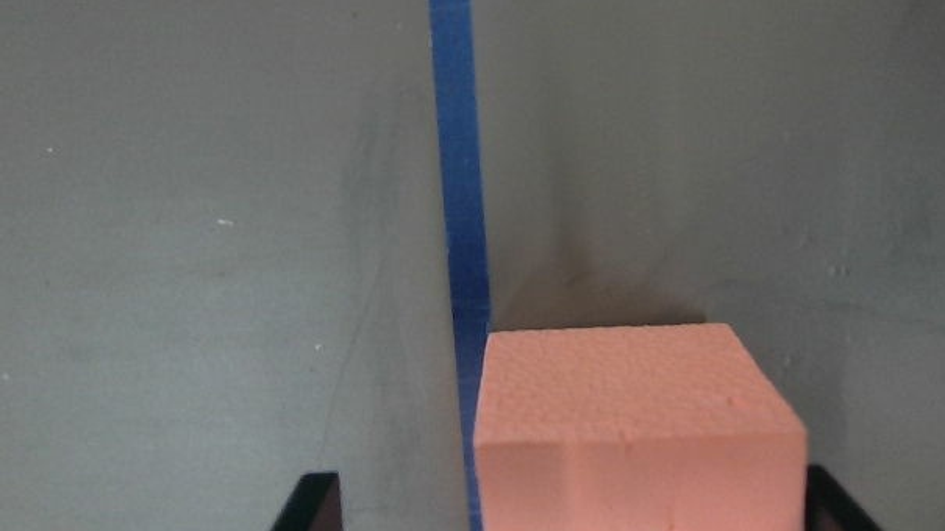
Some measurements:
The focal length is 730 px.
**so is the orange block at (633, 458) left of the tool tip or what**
No.

